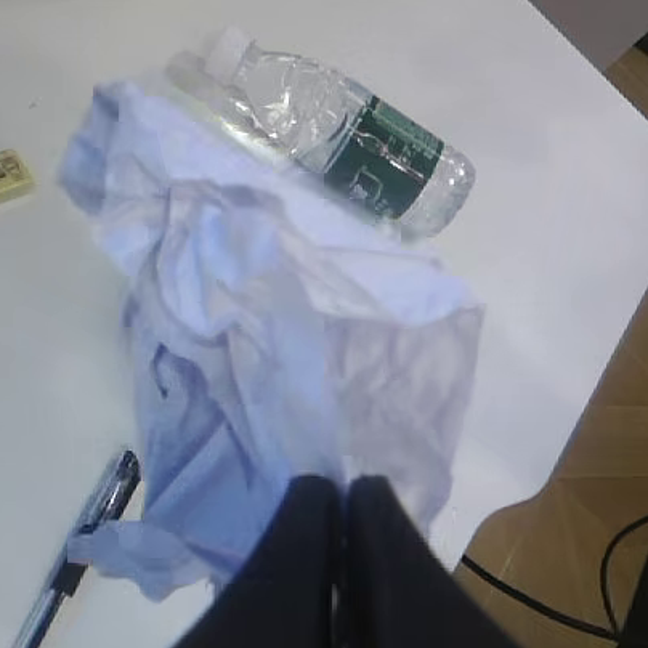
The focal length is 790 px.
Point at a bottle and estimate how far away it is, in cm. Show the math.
Position in the image: (311, 111)
Edges: (212, 47), (456, 212)
Apparent size = sqrt((456 - 212)^2 + (212 - 47)^2) = 295 px
True size ≈ 18.2 cm
Depth = focal length * true size / apparent size = 790 * 18.2 / 295 = 48.7 cm
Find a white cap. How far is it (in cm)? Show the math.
Position in the image: (233, 44)
Edges: (213, 79), (240, 30)
Apparent size = sqrt((240 - 213)^2 + (79 - 30)^2) = 56 px
True size ≈ 3.4 cm
Depth = focal length * true size / apparent size = 790 * 3.4 / 56 = 48.0 cm
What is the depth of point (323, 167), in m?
0.491
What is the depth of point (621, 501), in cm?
147.6
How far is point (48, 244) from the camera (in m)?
0.403
